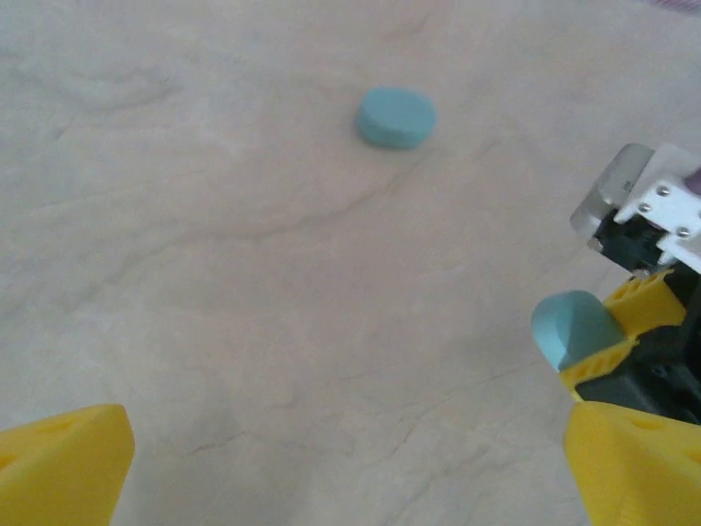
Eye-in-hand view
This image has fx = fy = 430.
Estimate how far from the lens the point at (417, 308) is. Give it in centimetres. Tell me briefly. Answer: Along the camera's viewing axis, the point at (417, 308) is 29.0 cm out.
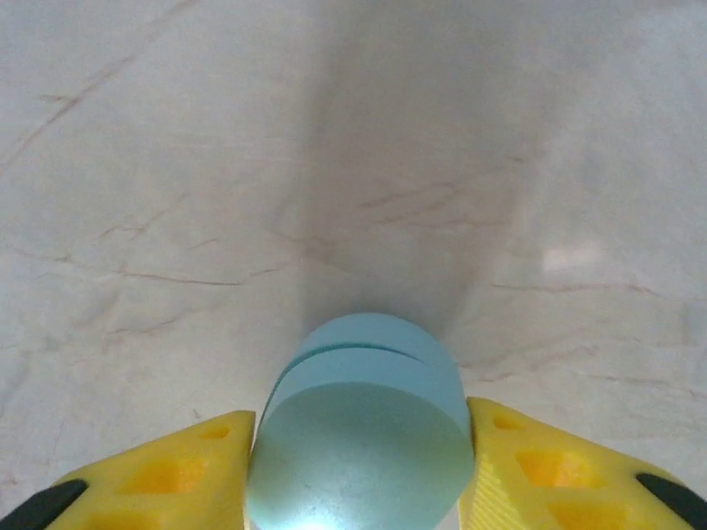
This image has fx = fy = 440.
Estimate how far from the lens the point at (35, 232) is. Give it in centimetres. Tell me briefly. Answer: Along the camera's viewing axis, the point at (35, 232) is 10.5 cm out.
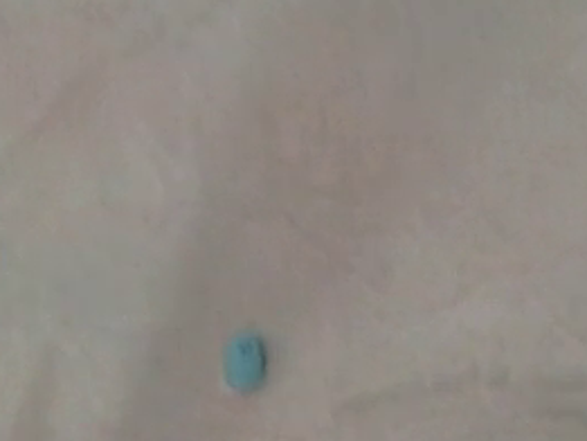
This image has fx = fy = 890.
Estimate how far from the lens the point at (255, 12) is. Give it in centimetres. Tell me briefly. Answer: Along the camera's viewing axis, the point at (255, 12) is 39.4 cm out.
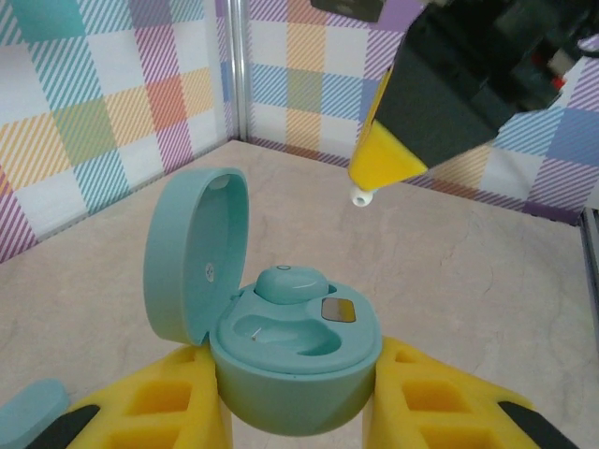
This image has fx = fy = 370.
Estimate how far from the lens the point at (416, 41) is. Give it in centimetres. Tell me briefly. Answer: Along the camera's viewing axis, the point at (416, 41) is 16.2 cm out.
